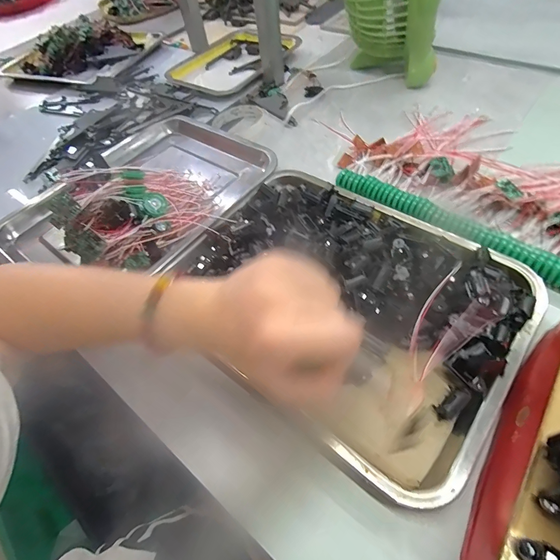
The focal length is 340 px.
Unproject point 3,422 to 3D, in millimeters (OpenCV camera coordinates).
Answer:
(-187, 96, 232)

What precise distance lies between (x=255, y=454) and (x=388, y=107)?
0.554 metres

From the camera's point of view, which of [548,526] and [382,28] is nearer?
[548,526]

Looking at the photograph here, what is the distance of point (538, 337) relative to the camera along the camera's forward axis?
306 millimetres

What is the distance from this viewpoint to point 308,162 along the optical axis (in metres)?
0.516

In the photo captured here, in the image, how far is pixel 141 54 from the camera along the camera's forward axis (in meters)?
0.783

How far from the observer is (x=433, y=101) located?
0.570m

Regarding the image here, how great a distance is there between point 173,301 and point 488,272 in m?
0.307

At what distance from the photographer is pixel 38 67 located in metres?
0.785

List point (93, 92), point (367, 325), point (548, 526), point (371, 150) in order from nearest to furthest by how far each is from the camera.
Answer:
1. point (548, 526)
2. point (367, 325)
3. point (371, 150)
4. point (93, 92)

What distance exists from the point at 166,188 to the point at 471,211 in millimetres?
380

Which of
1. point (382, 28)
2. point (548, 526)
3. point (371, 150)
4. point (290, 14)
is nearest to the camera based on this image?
point (548, 526)

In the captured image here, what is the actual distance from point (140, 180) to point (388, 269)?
320mm

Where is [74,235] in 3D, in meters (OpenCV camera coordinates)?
(-0.252, -0.055, 0.421)

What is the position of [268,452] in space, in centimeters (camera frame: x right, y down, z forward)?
(-1.1, 16.7, 33.2)

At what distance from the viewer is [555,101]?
55.1cm

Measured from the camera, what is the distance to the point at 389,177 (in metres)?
0.453

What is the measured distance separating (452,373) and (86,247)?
411 mm

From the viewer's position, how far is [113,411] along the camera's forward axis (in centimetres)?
71.7

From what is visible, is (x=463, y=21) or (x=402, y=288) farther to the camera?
(x=463, y=21)

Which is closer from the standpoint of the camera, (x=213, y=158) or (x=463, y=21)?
(x=213, y=158)

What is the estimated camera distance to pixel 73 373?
0.653m

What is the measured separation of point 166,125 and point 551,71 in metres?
0.674
